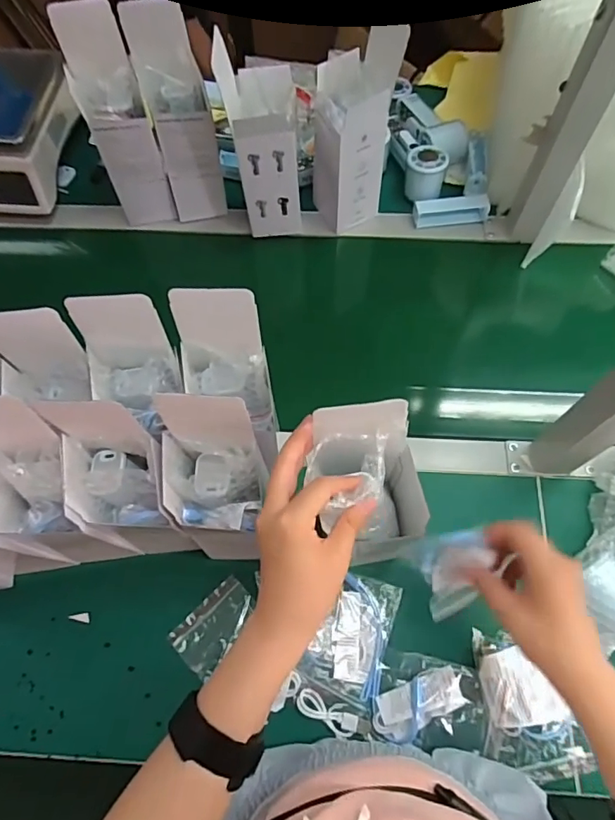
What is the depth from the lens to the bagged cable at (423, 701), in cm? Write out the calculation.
Edges: (372, 705), (484, 705)
Real size across the view ≈ 10.7 cm
Size in the image = 484 - 372 = 112 px
Focal length ≈ 510 px
Distance from the camera = focal length × real size / size in the image = 510 × 10.7 / 112 = 48.7 cm
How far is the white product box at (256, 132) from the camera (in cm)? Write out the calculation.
Edges: (216, 26), (266, 236)
Real size across the view ≈ 26.9 cm
Size in the image = √((266 - 216)² + (236 - 26)²) = 216 px
Distance from the camera = focal length × real size / size in the image = 510 × 26.9 / 216 = 63.5 cm
